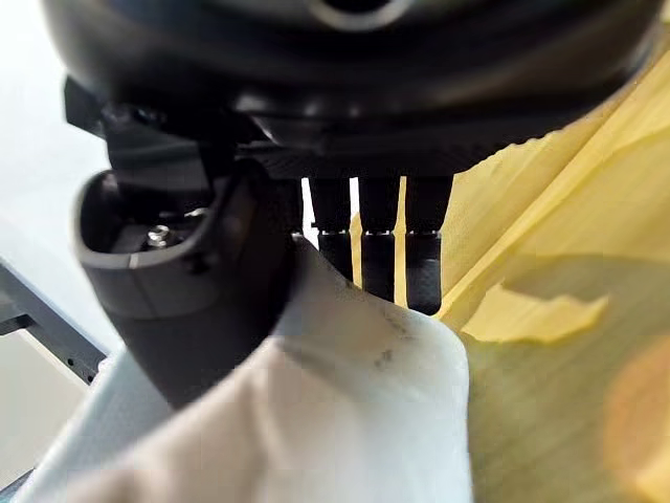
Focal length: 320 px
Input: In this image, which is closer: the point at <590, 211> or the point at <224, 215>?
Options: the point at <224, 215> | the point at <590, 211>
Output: the point at <224, 215>
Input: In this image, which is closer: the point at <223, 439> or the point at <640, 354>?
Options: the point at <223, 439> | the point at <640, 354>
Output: the point at <223, 439>
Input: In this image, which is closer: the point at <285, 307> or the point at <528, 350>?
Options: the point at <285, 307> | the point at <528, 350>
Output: the point at <285, 307>
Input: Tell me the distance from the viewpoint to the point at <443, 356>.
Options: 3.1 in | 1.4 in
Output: 3.1 in
